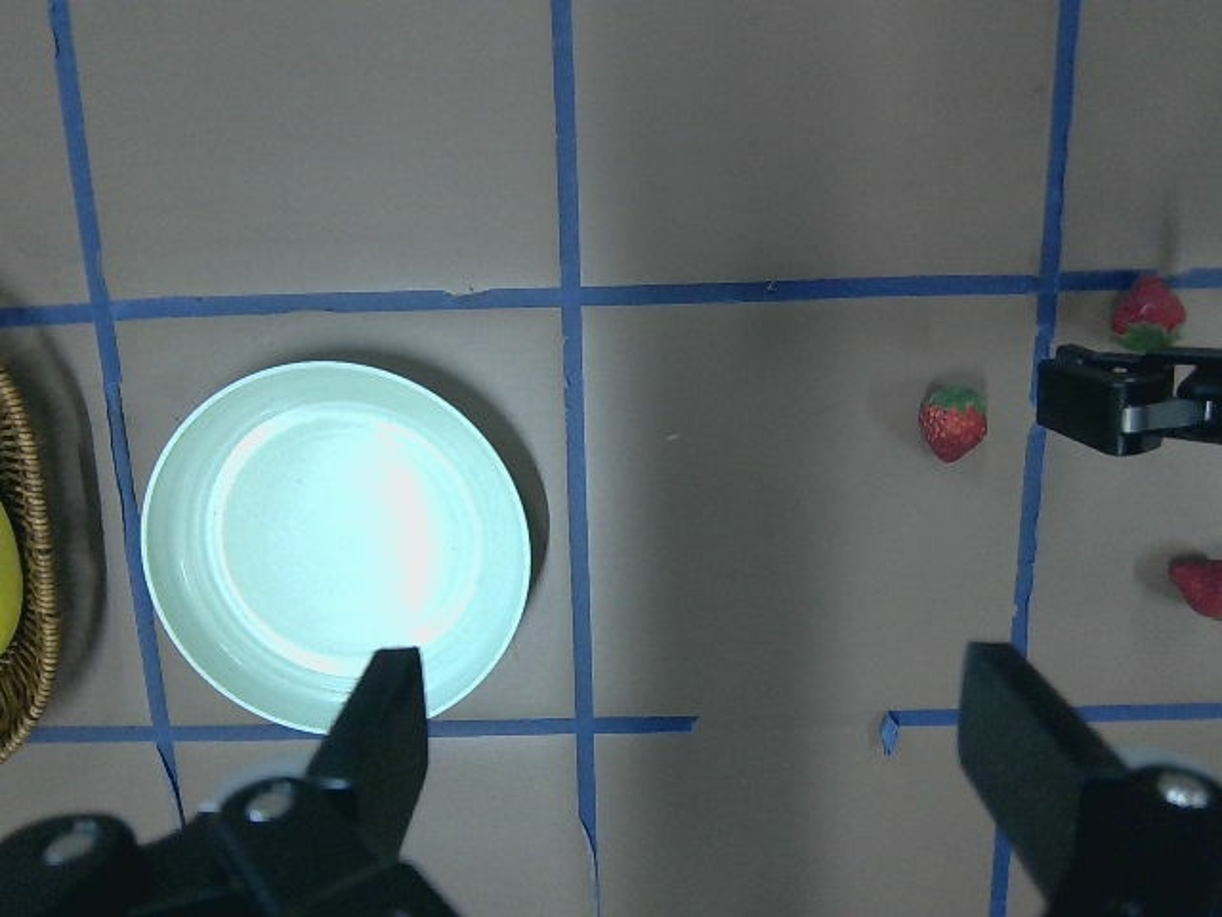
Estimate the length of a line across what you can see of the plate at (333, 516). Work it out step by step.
True span ≈ 19.5 cm
Opposite edges: (146, 570), (524, 516)
Span in the image = √((524 − 146)² + (570 − 516)²) = 382 px
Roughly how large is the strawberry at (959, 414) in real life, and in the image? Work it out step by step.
True span ≈ 3.1 cm
Opposite edges: (926, 439), (980, 399)
Span in the image = √((980 − 926)² + (439 − 399)²) = 67 px
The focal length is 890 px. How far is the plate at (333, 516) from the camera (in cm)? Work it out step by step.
Depth = focal length × true span ÷ span in the image = 890 × 19.5 ÷ 382 = 45.4 cm
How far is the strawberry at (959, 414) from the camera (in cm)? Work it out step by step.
Depth = focal length × true span ÷ span in the image = 890 × 3.1 ÷ 67 = 41.2 cm
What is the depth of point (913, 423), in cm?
45.9
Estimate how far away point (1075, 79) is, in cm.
42.3
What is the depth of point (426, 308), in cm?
44.7
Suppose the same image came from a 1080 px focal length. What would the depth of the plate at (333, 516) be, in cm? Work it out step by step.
Depth = focal length × true span ÷ span in the image = 1080 × 19.5 ÷ 382 = 55.1 cm
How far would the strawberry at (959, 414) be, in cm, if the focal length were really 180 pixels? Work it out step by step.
Depth = focal length × true span ÷ span in the image = 180 × 3.1 ÷ 67 = 8.3 cm
